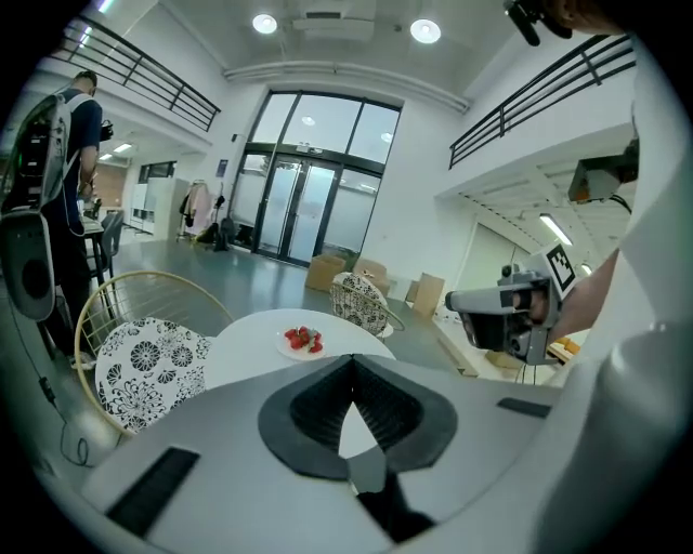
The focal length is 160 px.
**Question:** Tell me whether the point at (227, 148) is closer to the camera than the point at (196, 294).
**Answer:** nope

**Question:** Range to the point at (492, 240)? Roughly is fine. Use a full sentence.
**Answer:** The point at (492, 240) sits 10 ft from the camera.

**Question:** What's the distance to the point at (486, 222) from the camera position? Roughly is fine. Use a full sentence.
**Answer:** The range from the camera to the point at (486, 222) is 10 ft.

**Question:** the depth at the point at (405, 263)? Roughly is fine. Use a full sentence.
**Answer:** In camera coordinates, the point at (405, 263) has a depth of 11 ft.

**Question:** From where this photo was taken, how far away is the point at (303, 273)? Roughly is fine. Use a full sentence.
**Answer:** The distance between the lens and the point at (303, 273) is 10 ft.

